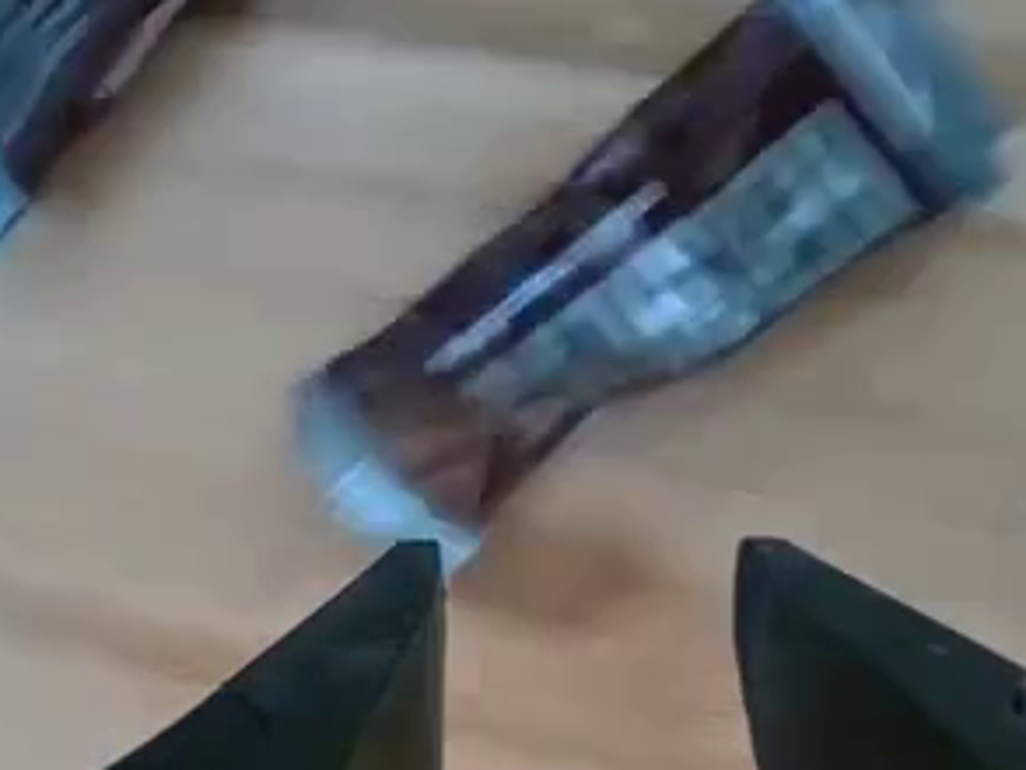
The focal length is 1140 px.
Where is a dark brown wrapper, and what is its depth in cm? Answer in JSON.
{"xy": [817, 134], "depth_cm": 11.4}
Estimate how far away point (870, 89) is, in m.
0.112
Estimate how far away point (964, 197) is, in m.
0.118
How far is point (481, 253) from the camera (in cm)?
12.9
